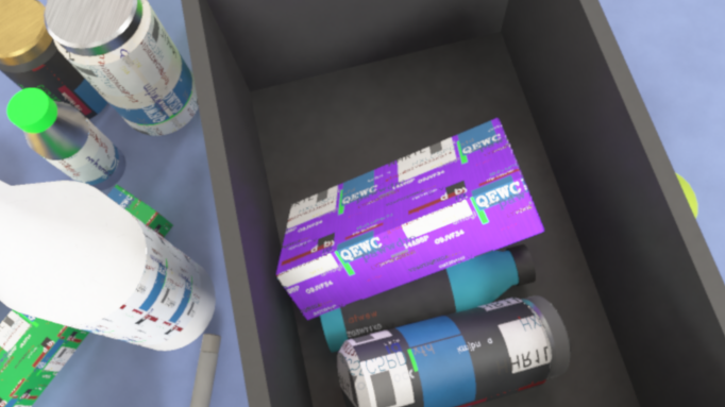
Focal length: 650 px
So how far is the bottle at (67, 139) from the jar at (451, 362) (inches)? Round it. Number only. 13
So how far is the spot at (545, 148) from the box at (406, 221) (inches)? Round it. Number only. 8
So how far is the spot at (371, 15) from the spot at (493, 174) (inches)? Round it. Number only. 8
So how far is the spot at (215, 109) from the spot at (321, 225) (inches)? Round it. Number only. 4
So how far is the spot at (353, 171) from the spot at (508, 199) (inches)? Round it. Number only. 8
